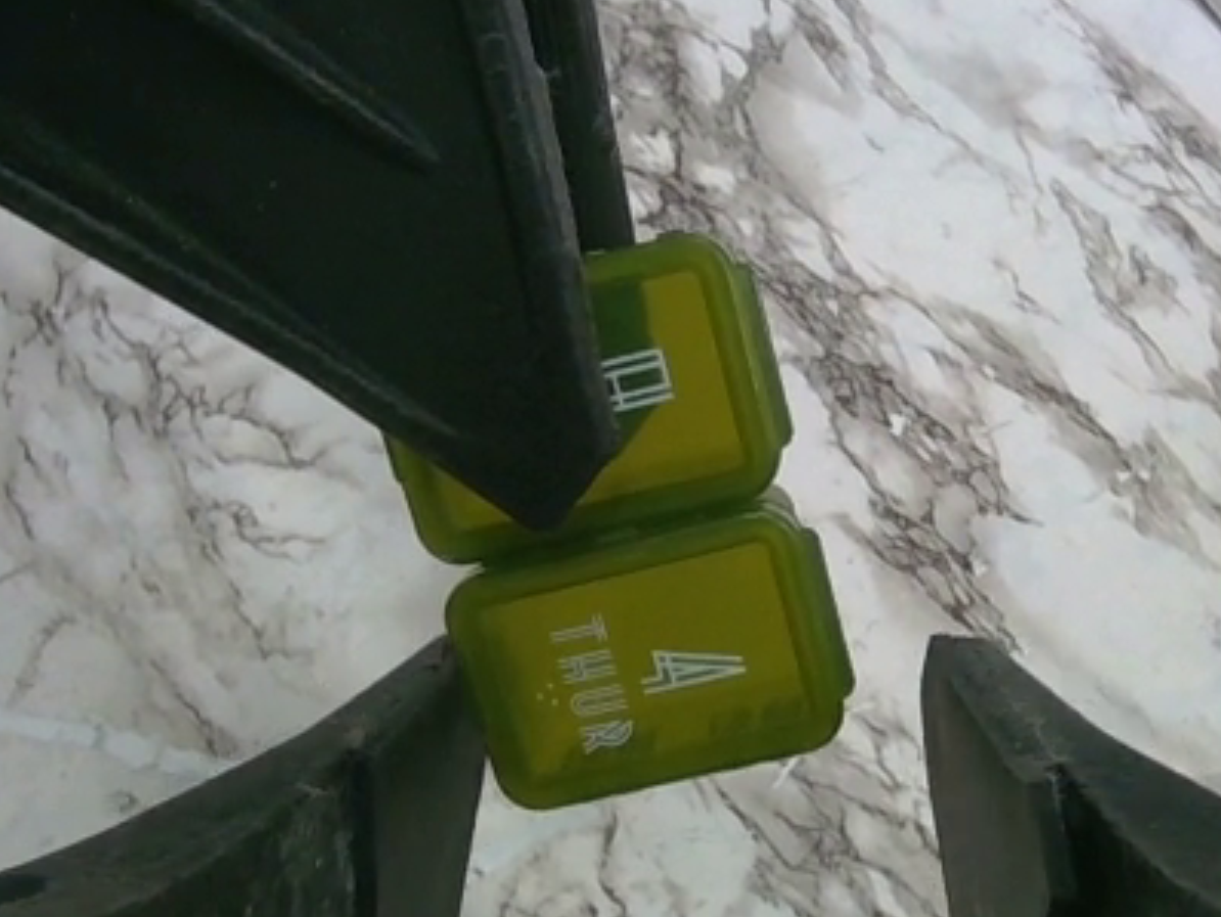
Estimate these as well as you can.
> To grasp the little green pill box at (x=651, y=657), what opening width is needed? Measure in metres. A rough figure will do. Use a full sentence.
Edge to edge, the little green pill box at (x=651, y=657) spans 0.03 m.
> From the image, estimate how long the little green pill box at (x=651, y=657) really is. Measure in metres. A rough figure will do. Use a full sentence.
The length of the little green pill box at (x=651, y=657) is about 0.04 m.
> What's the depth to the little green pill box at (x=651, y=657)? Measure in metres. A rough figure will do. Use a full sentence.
Relative to the camera, the little green pill box at (x=651, y=657) sits at a depth of 0.13 m.
